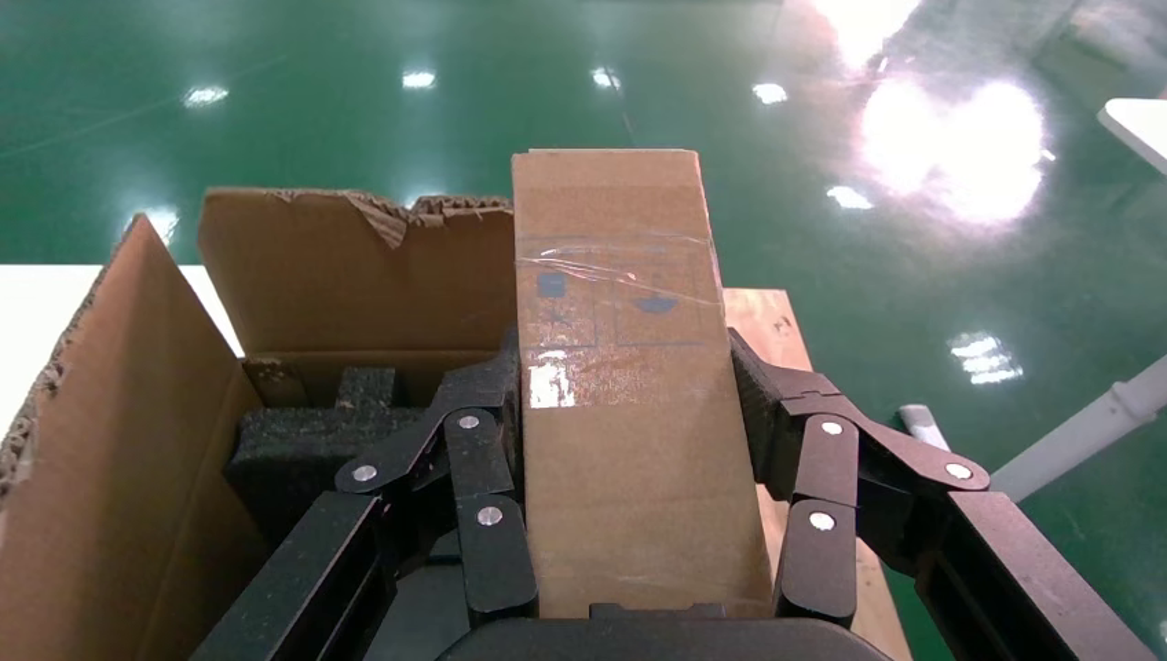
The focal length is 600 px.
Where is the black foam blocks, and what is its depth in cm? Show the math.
Location: (296, 445)
Opposite edges: (240, 498), (387, 369)
Size in the image = √((387 - 240)² + (498 - 369)²) = 196 px
Actual size ≈ 13.7 cm
Distance = focal length · actual size / size in the image = 600 · 13.7 / 196 = 41.9 cm
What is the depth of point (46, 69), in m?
1.705
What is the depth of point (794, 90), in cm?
221.4
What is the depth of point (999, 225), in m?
1.949
